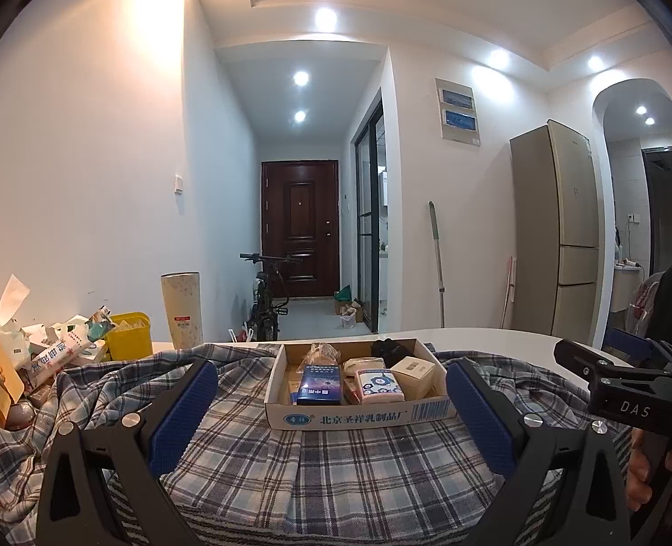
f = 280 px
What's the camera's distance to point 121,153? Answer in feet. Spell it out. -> Two feet.
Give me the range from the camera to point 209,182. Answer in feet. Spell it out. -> Six feet.
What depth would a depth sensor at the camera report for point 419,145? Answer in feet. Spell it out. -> Five feet.
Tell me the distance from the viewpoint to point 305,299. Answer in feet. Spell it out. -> Fourteen feet.
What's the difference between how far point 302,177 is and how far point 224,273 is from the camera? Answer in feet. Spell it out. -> Seven feet.
